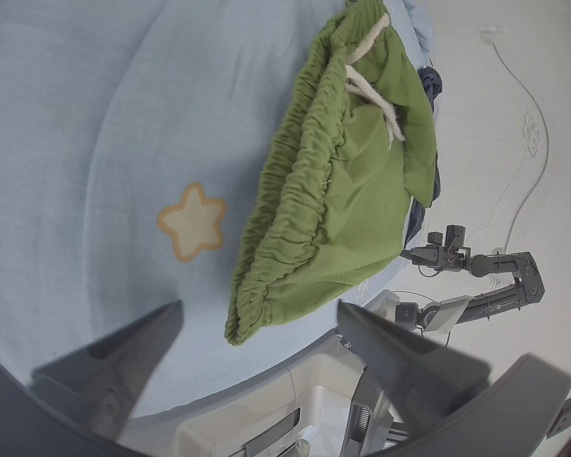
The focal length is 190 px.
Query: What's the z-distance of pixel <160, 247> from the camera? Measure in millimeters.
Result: 76
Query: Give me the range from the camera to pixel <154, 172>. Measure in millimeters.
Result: 66
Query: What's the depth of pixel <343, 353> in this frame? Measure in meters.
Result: 0.258
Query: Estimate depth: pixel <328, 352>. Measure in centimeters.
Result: 25.4
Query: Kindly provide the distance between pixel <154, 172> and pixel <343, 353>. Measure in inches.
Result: 12.4
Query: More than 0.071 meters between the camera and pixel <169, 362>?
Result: Yep.
